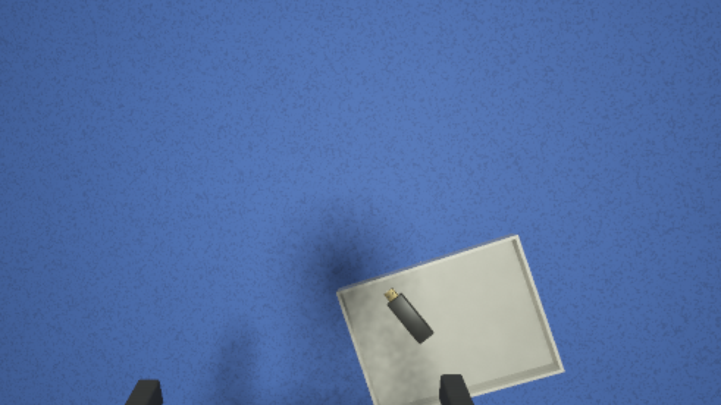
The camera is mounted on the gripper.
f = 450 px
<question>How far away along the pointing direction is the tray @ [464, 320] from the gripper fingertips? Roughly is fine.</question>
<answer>The along-axis distance from the fingertips to the tray works out to 0.17 m.</answer>
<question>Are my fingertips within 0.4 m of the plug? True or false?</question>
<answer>True.</answer>
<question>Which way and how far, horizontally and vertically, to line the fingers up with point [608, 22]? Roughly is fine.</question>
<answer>Lining up the fingers on point [608, 22] means moving them 0.20 m to the right and 0.12 m up.</answer>
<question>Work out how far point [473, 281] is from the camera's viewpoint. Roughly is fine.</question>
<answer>Point [473, 281] sits 0.33 m from the camera.</answer>
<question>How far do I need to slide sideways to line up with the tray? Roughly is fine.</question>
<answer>The lateral move that lines the hand up with the tray is 0.11 m to the right.</answer>
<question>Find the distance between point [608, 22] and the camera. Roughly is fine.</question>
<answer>From the lens, point [608, 22] is about 0.31 m away.</answer>
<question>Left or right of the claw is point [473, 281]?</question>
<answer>Relative to the gripper, point [473, 281] is on the right.</answer>
